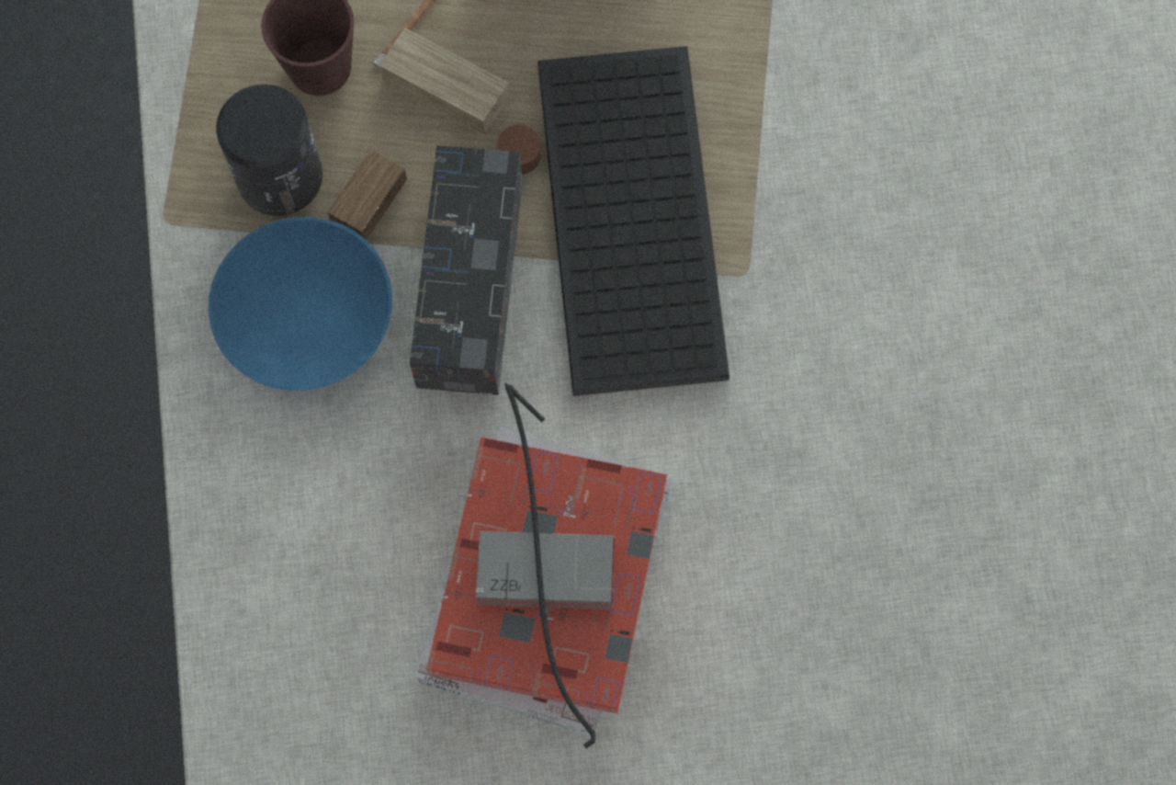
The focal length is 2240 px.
Please estimate how far point (831, 171) lies from point (643, 366). I need it in cm. Answer in JSON. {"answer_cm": 24}
Please estimate how far point (239, 317) lies from the cup seen at (310, 41). I need it in cm. Answer in JSON. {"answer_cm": 26}
Please estimate how far point (166, 738) lies from the bowl seen at (299, 303). I need it in cm. Answer in JSON. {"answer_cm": 88}
Please estimate how far point (346, 540) lies from the box seen at (563, 570). I need it in cm. Answer in JSON. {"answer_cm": 20}
Please estimate how far point (1042, 672) lies from point (616, 168). I need it in cm. Answer in JSON. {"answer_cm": 54}
Give the depth of the cup seen at (310, 41) relative to the camera. I need it in cm. Answer in JSON. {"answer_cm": 194}
What's the depth to the bowl seen at (299, 303) (cm)? Answer in JSON. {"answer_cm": 187}
